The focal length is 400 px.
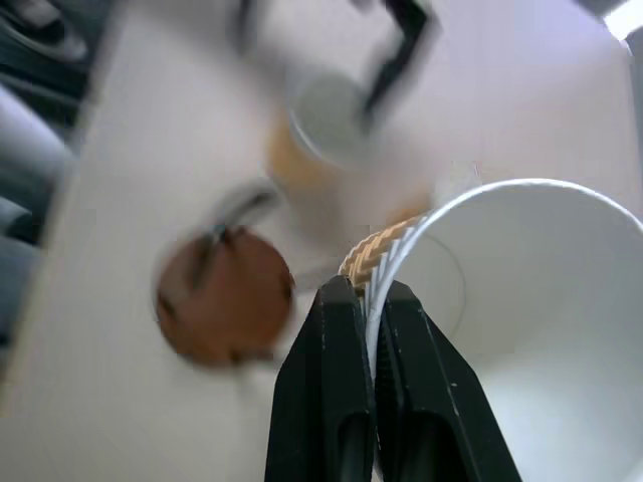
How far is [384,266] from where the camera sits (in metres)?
0.075

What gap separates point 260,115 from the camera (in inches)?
13.44

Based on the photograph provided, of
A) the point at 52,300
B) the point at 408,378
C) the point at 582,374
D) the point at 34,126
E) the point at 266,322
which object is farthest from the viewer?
the point at 34,126

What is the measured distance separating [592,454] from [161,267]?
25.4cm

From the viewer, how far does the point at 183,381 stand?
0.892 ft

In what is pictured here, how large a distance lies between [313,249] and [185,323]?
4.79 inches

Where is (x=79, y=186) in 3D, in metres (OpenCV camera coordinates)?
(-0.158, -0.037, 0.263)

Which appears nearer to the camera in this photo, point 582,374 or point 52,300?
point 582,374

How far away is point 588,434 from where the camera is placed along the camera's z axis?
0.102 metres

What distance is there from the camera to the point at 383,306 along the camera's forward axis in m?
0.073

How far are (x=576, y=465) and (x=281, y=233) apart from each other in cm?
25.6

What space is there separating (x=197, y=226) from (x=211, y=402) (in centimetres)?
12.7

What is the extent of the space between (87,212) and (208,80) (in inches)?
5.66

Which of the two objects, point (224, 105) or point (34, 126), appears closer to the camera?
point (224, 105)

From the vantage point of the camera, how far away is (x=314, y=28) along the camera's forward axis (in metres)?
0.387

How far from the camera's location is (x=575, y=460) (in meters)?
0.100

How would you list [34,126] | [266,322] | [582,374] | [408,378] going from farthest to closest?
1. [34,126]
2. [266,322]
3. [582,374]
4. [408,378]

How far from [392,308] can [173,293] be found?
0.234m

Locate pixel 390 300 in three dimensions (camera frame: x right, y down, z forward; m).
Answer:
(0.014, 0.011, 0.074)

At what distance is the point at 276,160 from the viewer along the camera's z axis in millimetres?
308

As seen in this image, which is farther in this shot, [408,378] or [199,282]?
[199,282]

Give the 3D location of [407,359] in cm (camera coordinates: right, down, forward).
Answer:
(1.5, 1.9, 6.4)

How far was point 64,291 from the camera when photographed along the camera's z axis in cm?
24.8
